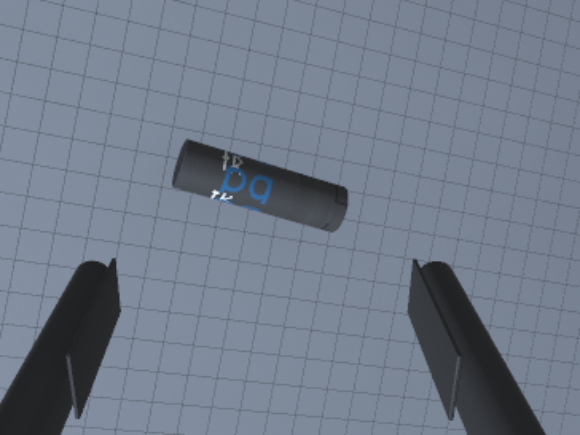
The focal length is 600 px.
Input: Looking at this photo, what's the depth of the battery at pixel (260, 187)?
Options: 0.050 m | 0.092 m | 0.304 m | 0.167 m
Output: 0.167 m
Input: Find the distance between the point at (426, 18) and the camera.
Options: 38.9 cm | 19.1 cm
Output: 19.1 cm
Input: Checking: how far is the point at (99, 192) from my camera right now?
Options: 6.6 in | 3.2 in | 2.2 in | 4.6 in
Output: 6.6 in
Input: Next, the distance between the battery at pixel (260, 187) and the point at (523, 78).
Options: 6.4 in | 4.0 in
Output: 4.0 in
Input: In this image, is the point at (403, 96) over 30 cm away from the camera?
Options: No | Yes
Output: No
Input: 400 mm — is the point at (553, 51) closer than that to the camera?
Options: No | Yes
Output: Yes
